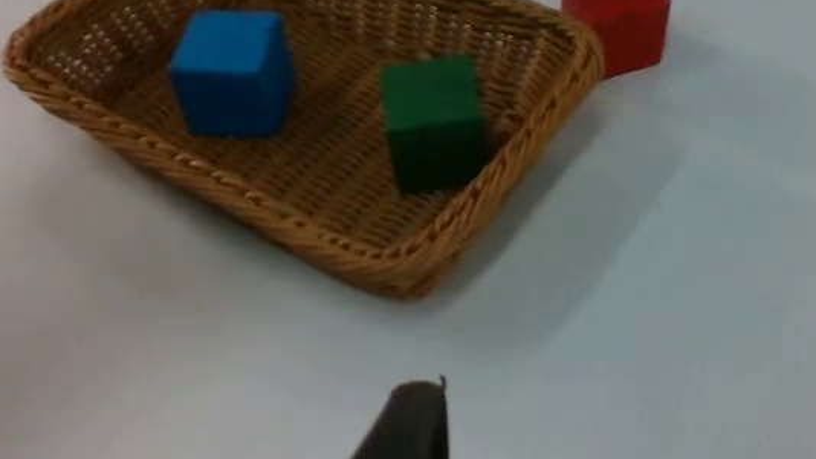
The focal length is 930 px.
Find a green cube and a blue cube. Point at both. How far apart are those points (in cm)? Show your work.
Green cube: pixel (433, 110), depth ≈ 47.0 cm
Blue cube: pixel (233, 74), depth ≈ 50.0 cm
Difference in the image plane ≈ 11.1 cm
Depth difference = 50.0 - 47.0 = 3.0 cm
Straight-line distance = sqrt(difference in the image plane^2 + depth difference^2) = sqrt(11.1^2 + 3.0^2) = 11.5 cm
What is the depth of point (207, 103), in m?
0.519
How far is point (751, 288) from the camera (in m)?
0.468
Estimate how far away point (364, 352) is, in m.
0.450
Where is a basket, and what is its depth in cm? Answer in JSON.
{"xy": [364, 5], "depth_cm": 57.6}
